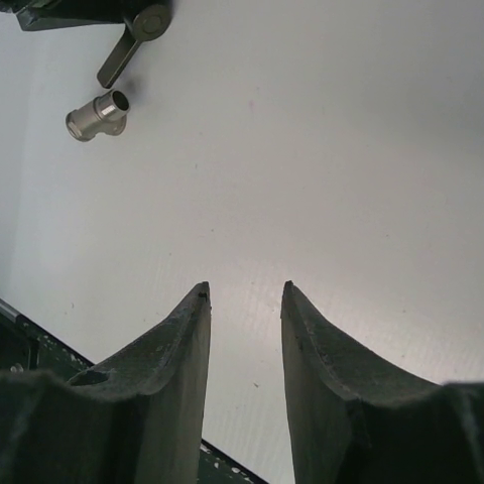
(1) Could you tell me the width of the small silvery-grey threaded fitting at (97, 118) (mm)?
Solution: Just about 27 millimeters.
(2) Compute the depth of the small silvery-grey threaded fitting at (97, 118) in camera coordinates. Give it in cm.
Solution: Roughly 32.7 centimeters from the viewpoint.
